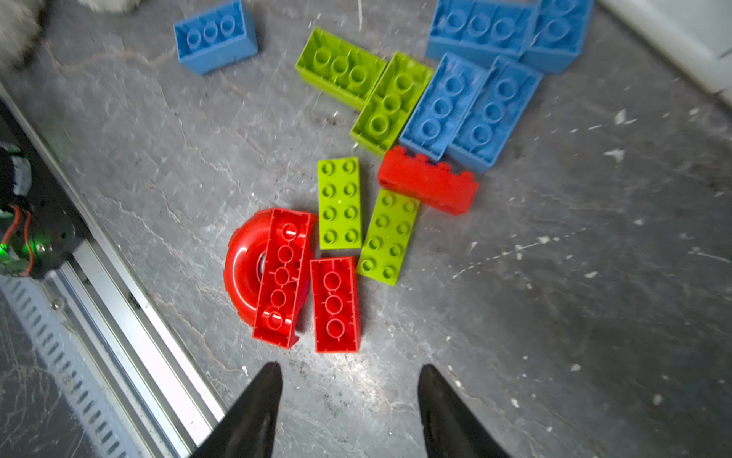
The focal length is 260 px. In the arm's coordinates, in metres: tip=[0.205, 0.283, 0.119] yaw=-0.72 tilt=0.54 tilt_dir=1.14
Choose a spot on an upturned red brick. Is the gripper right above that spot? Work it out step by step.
Upturned red brick: pixel (336, 304)
Going straight down, the gripper lands at: (370, 303)
Gap right in the image ≈ -0.024 m
Gap up in the image ≈ 0.002 m
Image right, in the arm's axes = (cos(yaw), sin(yaw)) = (cos(-0.72), sin(-0.72)) = (0.752, -0.659)
Image up, in the arm's axes = (-sin(yaw), cos(yaw)) = (0.659, 0.752)
Move = gap right × image right + gap up × image up = -0.024 × (0.752, -0.659) + 0.002 × (0.659, 0.752) = (-0.017, 0.017) m
Goal = tip + move = (0.205, 0.283) + (-0.017, 0.017) = (0.188, 0.300) m
Distance to move = √((-0.017)² + 0.017²) = 0.024 m
Lined up (within 0.02 m)? 0.024 ≥ 0.02, so no
